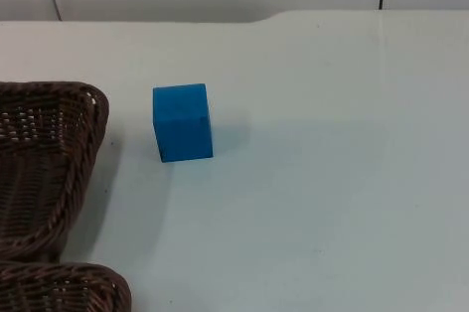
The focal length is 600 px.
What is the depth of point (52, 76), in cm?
66.8
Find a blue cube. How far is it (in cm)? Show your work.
Location: (181, 106)
Endpoints: (177, 85), (185, 159)
Apparent size = √((185 − 177)² + (159 − 85)²) = 74 px
Physical size ≈ 6.8 cm
Depth = focal length × physical size / apparent size = 600 × 6.8 / 74 = 55.1 cm
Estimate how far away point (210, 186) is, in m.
0.549
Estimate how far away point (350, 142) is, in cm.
58.1
